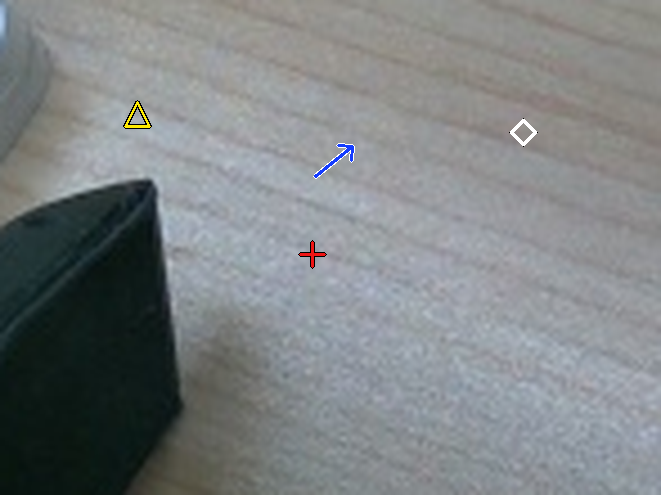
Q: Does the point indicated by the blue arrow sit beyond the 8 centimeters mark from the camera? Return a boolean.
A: true
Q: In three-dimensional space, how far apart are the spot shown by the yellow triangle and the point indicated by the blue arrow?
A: 2.6 centimeters
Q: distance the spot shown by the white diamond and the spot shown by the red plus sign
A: 2.6 centimeters
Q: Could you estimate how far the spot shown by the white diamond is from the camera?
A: 10.7 centimeters
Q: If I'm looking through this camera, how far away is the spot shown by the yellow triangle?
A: 11.8 centimeters
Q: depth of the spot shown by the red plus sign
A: 10.7 centimeters
